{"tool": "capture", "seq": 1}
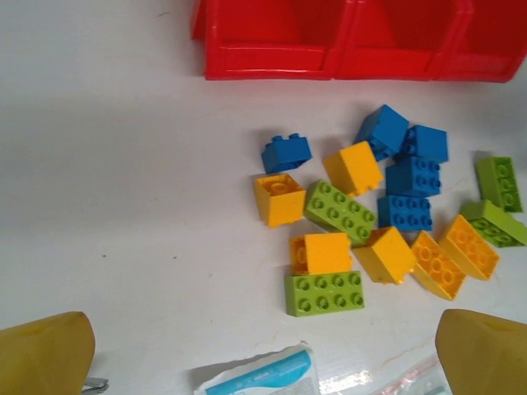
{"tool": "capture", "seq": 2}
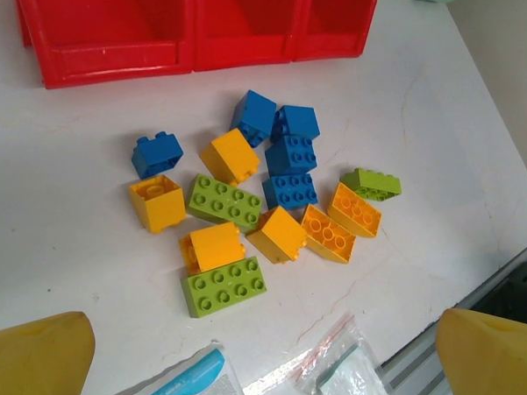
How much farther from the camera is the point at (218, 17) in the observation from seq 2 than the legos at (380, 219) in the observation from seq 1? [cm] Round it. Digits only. 5
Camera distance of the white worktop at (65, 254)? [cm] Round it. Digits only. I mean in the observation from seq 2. 24
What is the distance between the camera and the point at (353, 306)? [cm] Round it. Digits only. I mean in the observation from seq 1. 28
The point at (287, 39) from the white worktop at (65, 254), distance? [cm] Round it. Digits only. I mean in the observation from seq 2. 29
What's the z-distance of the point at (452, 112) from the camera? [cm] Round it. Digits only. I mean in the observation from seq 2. 57
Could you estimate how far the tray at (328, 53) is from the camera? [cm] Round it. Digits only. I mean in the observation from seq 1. 30
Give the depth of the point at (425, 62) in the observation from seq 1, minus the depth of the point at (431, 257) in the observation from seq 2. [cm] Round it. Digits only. -9
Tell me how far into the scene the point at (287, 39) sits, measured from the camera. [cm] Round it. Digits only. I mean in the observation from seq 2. 36
